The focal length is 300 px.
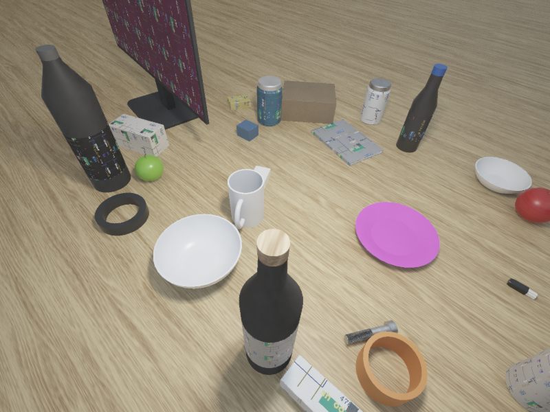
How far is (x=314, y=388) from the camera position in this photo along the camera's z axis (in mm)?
422

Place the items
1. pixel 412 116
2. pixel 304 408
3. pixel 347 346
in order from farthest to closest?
pixel 412 116 → pixel 347 346 → pixel 304 408

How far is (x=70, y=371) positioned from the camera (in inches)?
18.11

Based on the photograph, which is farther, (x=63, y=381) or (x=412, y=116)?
(x=412, y=116)

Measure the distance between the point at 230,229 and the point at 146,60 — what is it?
0.621m

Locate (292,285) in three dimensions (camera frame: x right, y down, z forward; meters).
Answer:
(0.019, 0.087, 0.327)

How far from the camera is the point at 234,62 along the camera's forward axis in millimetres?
1241

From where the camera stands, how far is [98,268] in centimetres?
58.1

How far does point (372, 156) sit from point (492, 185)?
0.291 metres

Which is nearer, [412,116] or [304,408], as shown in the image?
[304,408]

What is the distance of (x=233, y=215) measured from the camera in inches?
25.60

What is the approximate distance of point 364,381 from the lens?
444 millimetres

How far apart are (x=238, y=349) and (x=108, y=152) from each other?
1.627ft

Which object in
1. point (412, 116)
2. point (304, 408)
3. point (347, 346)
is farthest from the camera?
point (412, 116)

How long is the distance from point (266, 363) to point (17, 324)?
1.419ft

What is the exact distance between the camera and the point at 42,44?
1.311m

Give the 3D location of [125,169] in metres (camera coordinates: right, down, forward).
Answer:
(-0.362, -0.089, 0.723)

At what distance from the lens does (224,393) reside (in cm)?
44.7

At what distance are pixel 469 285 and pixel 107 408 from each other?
0.648 metres

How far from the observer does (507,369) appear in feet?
1.556

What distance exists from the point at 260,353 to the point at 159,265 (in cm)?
25.9

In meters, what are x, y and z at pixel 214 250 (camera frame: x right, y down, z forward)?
(-0.123, 0.091, 0.611)
